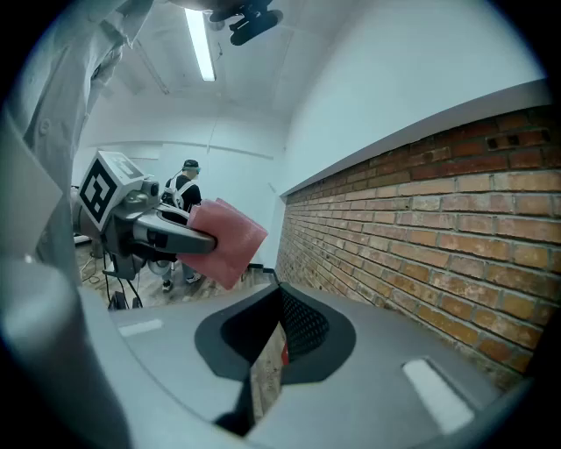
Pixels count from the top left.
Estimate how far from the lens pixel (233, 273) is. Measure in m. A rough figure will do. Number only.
0.19
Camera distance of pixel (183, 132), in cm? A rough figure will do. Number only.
201
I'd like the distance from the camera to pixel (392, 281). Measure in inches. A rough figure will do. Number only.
16
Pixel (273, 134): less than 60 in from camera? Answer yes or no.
no
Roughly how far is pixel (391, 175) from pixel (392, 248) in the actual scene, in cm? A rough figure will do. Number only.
32
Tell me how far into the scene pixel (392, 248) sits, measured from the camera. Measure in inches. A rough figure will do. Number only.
18
